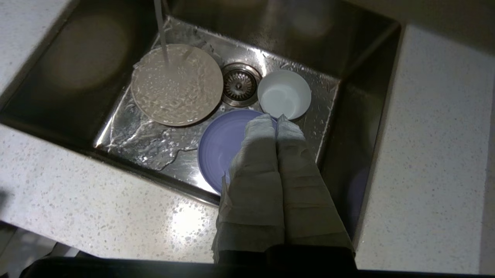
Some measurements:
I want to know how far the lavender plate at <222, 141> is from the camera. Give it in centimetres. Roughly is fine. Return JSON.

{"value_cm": 53}

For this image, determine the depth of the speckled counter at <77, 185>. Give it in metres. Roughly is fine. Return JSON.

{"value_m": 0.30}

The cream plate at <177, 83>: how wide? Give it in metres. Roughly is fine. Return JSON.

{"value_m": 0.20}

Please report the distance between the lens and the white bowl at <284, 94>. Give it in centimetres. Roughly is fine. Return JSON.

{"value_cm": 59}

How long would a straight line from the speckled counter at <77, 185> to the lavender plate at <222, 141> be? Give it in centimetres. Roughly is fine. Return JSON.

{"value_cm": 28}

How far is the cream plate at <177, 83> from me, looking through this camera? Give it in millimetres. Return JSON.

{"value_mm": 554}

